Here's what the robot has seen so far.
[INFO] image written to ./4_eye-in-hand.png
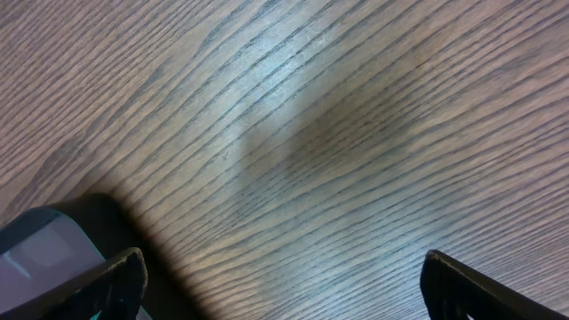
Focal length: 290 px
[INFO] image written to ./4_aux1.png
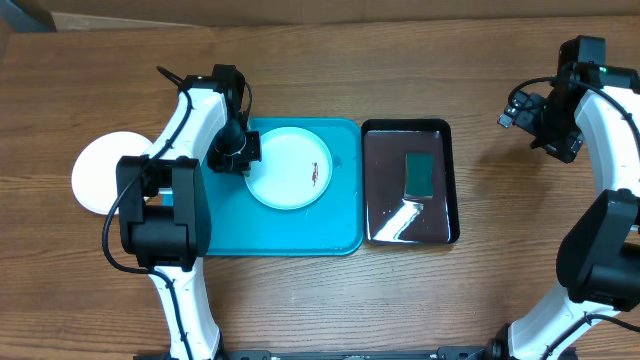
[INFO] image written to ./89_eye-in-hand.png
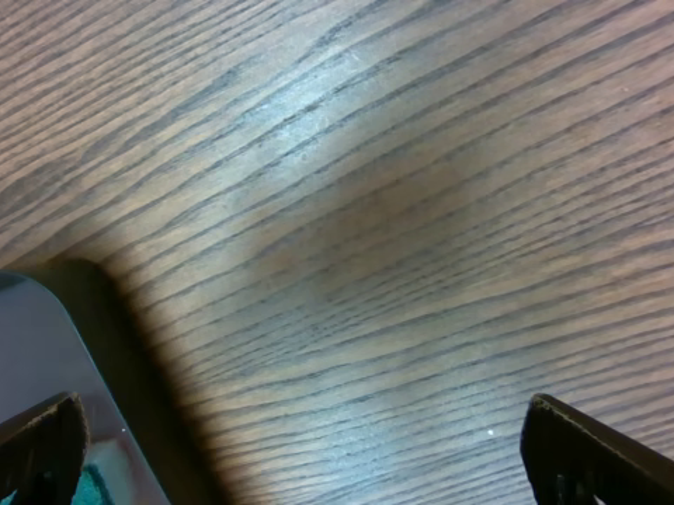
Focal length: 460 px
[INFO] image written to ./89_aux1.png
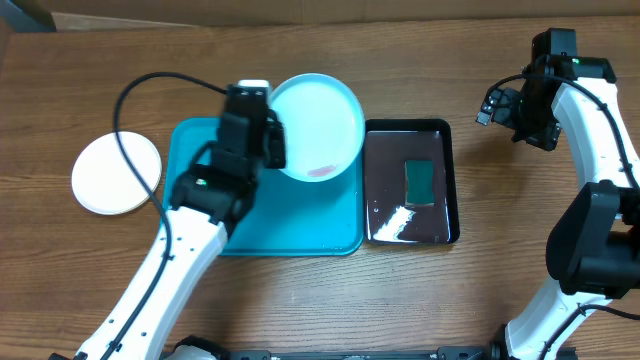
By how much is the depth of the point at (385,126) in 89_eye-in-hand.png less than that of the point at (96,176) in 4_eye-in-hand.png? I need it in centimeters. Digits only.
3.5
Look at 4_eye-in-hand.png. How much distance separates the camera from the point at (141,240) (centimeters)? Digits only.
21.9
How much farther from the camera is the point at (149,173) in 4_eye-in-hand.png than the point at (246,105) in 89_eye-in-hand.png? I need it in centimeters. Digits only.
3.0
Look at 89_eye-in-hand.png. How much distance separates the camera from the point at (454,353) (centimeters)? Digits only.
19.9
